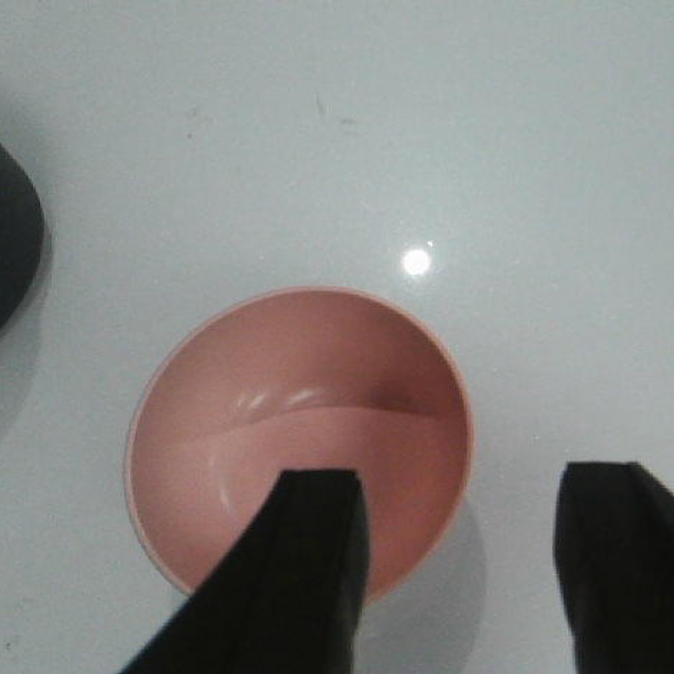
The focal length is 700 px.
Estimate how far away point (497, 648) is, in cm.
29.5
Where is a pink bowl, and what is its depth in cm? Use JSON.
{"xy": [299, 378], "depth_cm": 32.3}
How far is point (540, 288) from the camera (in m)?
0.366
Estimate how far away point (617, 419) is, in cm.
33.6
